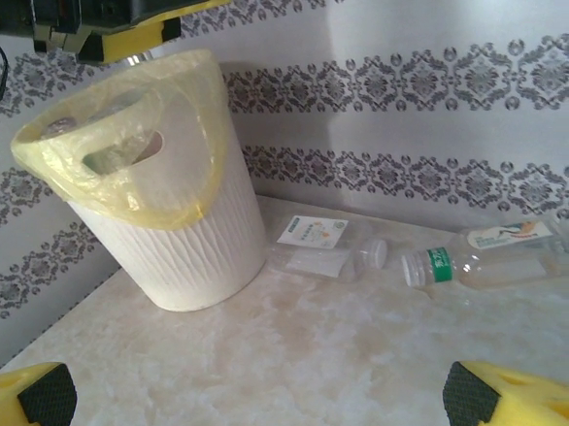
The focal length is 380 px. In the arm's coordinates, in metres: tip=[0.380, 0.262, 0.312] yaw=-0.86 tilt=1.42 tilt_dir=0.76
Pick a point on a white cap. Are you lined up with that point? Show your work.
White cap: pixel (416, 270)
Spot straight below the gripper: below the image
Error right in the image ≈ 0.110 m
Error up in the image ≈ 0.281 m
Image right, in the arm's axes = (cos(yaw), sin(yaw)) = (cos(-0.86), sin(-0.86)) = (0.652, -0.758)
Image up, in the arm's axes = (-sin(yaw), cos(yaw)) = (0.758, 0.652)
Move = error right × image right + error up × image up = 0.110 × (0.652, -0.758) + 0.281 × (0.758, 0.652) = (0.285, 0.100) m
Target = tip + move = (0.380, 0.262) + (0.285, 0.100) = (0.665, 0.362) m
Distance to move = √(0.285² + 0.100²) = 0.302 m
Lined up (within 0.02 m)? 0.302 ≥ 0.02, so no
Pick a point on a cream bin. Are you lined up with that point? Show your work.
Cream bin: pixel (171, 214)
Spot straight below the gripper: below the image
Error right in the image ≈ -0.142 m
Error up in the image ≈ 0.322 m
Image right, in the arm's axes = (cos(yaw), sin(yaw)) = (cos(-0.86), sin(-0.86)) = (0.652, -0.758)
Image up, in the arm's axes = (-sin(yaw), cos(yaw)) = (0.758, 0.652)
Move = error right × image right + error up × image up = -0.142 × (0.652, -0.758) + 0.322 × (0.758, 0.652) = (0.151, 0.318) m
Target = tip + move = (0.380, 0.262) + (0.151, 0.318) = (0.531, 0.580) m
Distance to move = √(0.151² + 0.318²) = 0.352 m
Lined up (within 0.02 m)? 0.352 ≥ 0.02, so no
